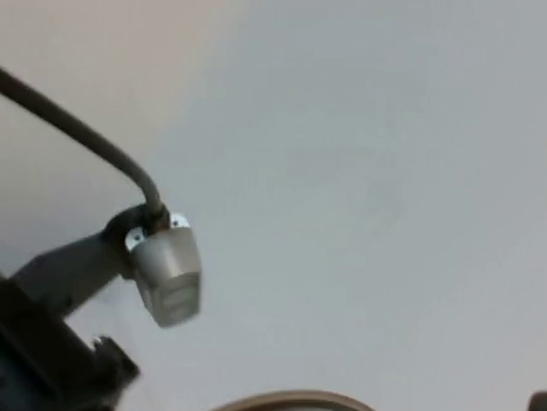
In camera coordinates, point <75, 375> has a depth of 0.25 m.
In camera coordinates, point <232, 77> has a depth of 0.71 m.
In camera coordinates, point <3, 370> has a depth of 0.24 m.
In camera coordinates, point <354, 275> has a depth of 0.70 m.
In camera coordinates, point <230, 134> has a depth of 0.71 m.
